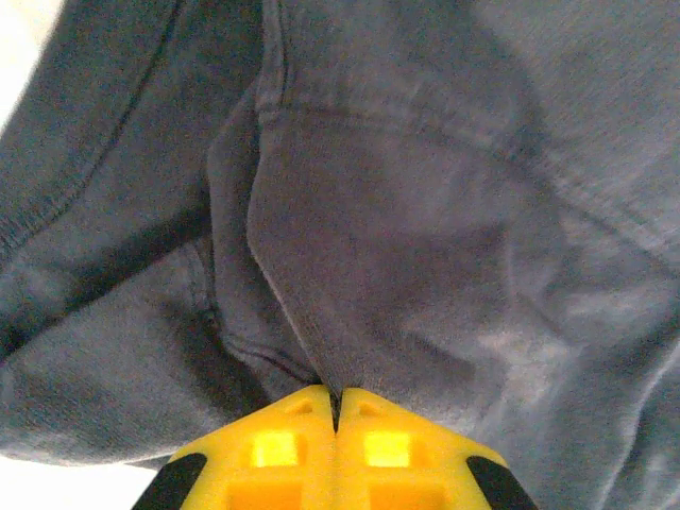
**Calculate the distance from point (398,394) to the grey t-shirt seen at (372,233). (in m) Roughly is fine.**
0.05m

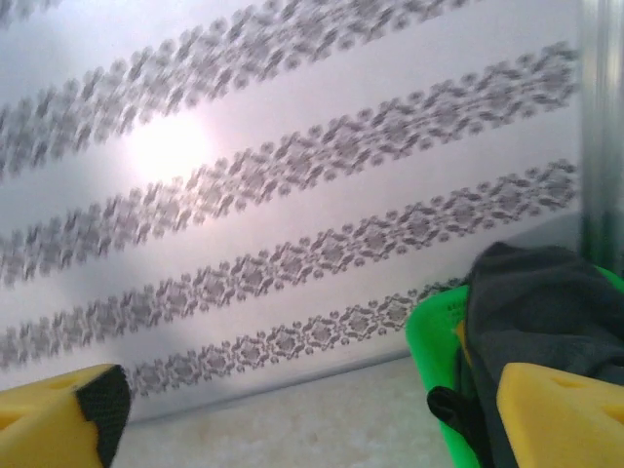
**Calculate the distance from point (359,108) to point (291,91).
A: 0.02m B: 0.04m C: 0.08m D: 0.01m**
C

